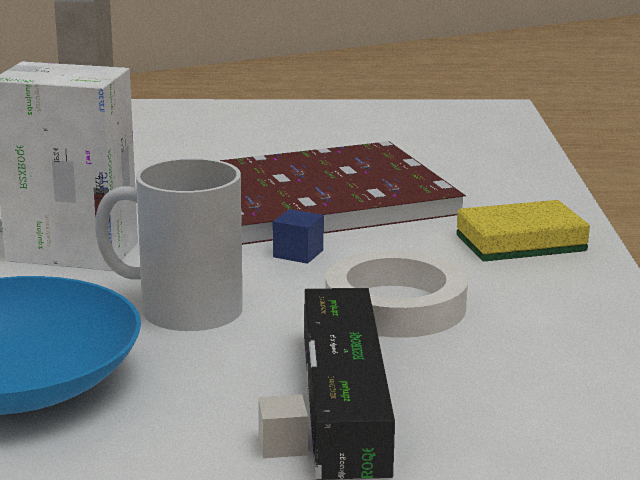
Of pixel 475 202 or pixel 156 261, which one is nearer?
pixel 156 261

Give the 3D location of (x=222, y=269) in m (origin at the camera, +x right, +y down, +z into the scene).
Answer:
(-0.071, 0.021, 0.931)

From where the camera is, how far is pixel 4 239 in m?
1.048

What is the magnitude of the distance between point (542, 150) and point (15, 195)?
1.877ft

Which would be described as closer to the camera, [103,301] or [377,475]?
[377,475]

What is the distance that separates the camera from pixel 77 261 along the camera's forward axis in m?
1.042

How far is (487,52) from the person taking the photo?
4830mm

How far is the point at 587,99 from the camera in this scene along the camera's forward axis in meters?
4.245

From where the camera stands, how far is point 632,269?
105.2 cm

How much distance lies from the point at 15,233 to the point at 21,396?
0.292m

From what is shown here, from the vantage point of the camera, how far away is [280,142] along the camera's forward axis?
1.357 metres

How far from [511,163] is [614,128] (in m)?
2.754

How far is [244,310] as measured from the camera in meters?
0.973

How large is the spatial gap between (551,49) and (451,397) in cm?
419.2

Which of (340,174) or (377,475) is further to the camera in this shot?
(340,174)

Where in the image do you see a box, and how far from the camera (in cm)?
(65,162), 101.1 cm

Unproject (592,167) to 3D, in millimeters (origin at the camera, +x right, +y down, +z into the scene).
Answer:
(766, -204, 3602)

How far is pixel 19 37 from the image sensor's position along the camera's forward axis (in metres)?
4.274
